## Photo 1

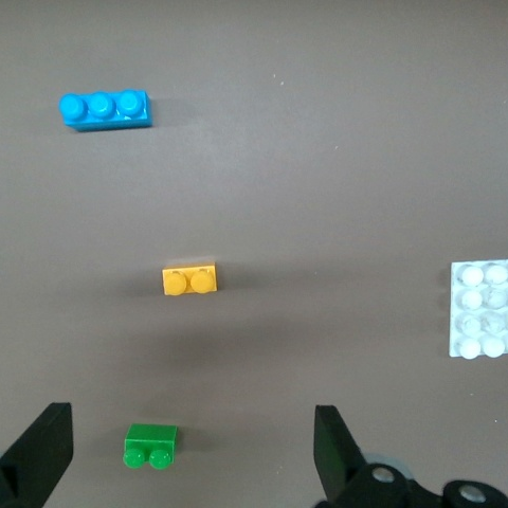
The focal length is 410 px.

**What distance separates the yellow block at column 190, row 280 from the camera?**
The camera is 486 mm from the yellow block at column 190, row 280.

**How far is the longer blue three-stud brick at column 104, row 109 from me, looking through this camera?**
444 mm.

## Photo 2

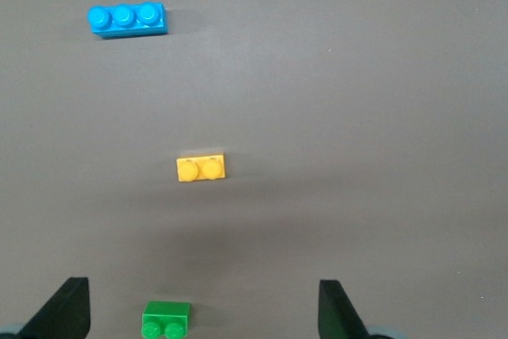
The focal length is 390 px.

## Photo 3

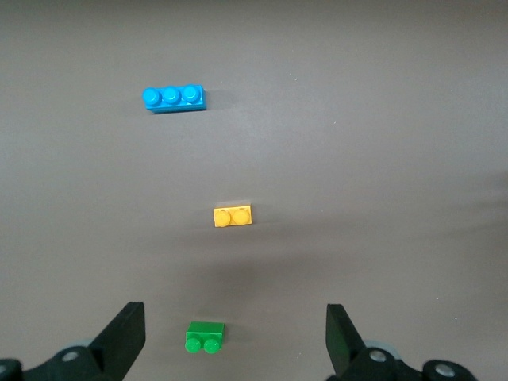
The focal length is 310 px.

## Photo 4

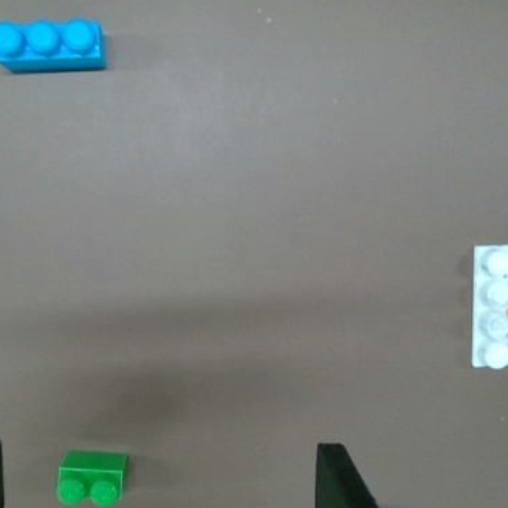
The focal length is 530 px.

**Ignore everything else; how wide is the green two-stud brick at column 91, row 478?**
Somewhere near 65 mm.

